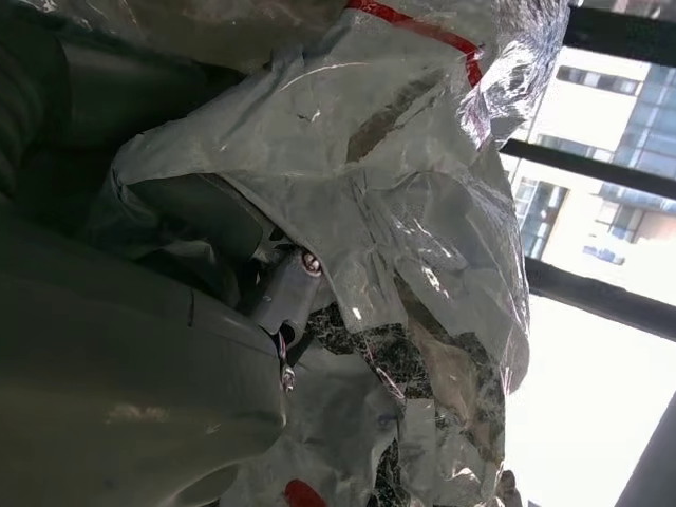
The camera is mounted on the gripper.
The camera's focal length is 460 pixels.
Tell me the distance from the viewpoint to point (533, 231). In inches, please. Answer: 82.9 in
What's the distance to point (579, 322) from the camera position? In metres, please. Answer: 2.054 m
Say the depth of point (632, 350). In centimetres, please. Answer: 198.7 cm
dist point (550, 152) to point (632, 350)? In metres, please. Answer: 0.938 m
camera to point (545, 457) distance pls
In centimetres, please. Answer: 212.0 cm
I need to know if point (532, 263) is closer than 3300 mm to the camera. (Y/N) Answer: Y
